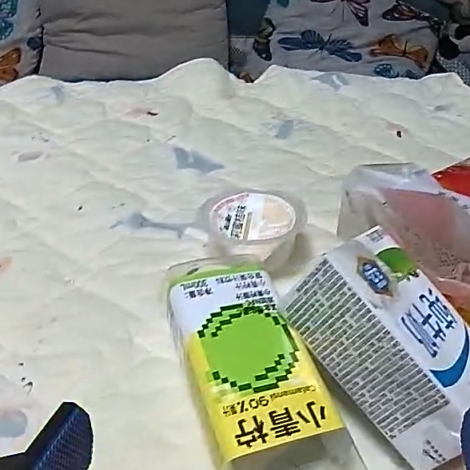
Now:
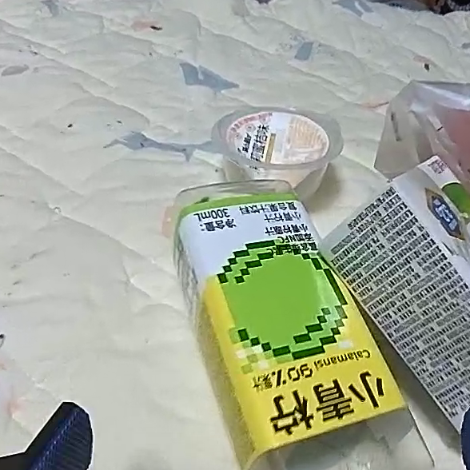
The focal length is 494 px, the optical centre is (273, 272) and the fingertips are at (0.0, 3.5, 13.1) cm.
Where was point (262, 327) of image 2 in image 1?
[230, 370]
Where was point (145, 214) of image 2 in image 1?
[144, 285]
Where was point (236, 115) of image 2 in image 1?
[220, 197]
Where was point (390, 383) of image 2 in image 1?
[331, 410]
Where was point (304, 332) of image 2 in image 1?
[263, 372]
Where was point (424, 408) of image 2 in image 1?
[368, 430]
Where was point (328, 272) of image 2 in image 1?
[285, 327]
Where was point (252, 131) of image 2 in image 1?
[232, 211]
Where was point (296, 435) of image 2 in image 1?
[254, 448]
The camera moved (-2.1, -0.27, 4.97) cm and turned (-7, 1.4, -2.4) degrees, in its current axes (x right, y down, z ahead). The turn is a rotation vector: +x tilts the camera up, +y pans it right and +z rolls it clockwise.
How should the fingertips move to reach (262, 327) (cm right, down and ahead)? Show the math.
In image 1: (230, 370)
Lens distortion: small
With the camera's turn undone = (230, 370) rotated by (7, -1.4, 2.4) degrees = (216, 307)
Parallax in x = 216 − 262 = -46 px
Pixels from centre = 216 − 273 = -57 px
Depth = (focal length × move right − pixels from centre × move ahead) / parallax = (494 × (-2.1) − (-57) × 4.97) / (-46) = (-1037.4 − (-283.29)) / (-46) = -754.11 / (-46) = 16.4 cm
Right of the camera = (x − centre x) × depth / focal length = (262 − 273) × 16.4 / 494 = -0.4 cm
Down from the camera = (y − centre y) × depth / focal length = (327 − 272) × 16.4 / 494 = 1.8 cm
Offset = (right, down, depth) − fingertips = (-0.4, 1.8, 16.4) − (0.0, 3.5, 13.1) = (-0.4, -1.7, 3.3) cm
Between the fingers? no
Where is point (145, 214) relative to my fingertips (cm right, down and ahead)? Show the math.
In image 1: (144, 285)
Lens distortion: small
With the camera's turn undone = (144, 285) rotated by (7, -1.4, 2.4) degrees = (131, 219)
Parallax in x = 131 − 145 = -14 px
Pixels from centre = 131 − 273 = -142 px
Depth = (focal length × move right − pixels from centre × move ahead) / parallax = (494 × (-2.1) − (-142) × 4.97) / (-14) = (-1037.4 − (-705.74)) / (-14) = -331.66 / (-14) = 23.7 cm
Right of the camera ≈ -6.3 cm
Down from the camera ≈ -2.9 cm
Offset = (right, down, depth) − fingertips = (-6.3, -2.9, 23.7) − (0.0, 3.5, 13.1) = (-6.3, -6.4, 10.6) cm
Between the fingers? no
